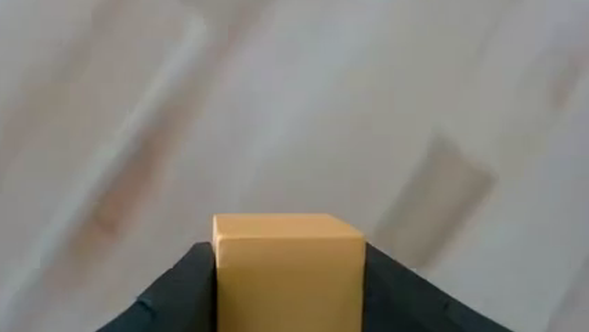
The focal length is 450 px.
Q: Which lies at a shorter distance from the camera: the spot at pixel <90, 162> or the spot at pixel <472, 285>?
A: The spot at pixel <90, 162>
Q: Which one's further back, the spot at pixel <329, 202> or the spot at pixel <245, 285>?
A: The spot at pixel <329, 202>
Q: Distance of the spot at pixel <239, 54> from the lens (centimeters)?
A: 16.6 cm
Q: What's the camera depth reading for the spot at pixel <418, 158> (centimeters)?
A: 17.9 cm
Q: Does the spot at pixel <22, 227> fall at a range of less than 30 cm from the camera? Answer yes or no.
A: Yes
